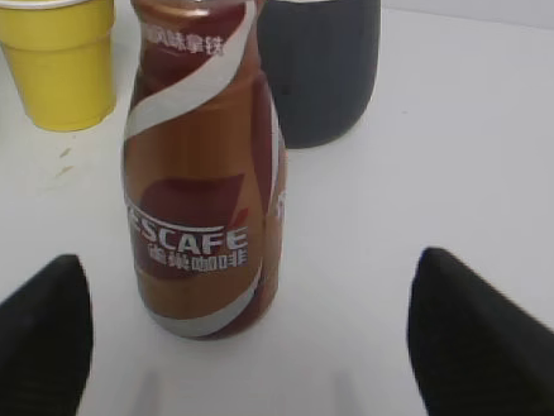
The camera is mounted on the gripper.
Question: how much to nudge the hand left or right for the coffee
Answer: left 14 mm

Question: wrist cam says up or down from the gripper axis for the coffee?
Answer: up

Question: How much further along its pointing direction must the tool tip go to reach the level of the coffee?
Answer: approximately 61 mm

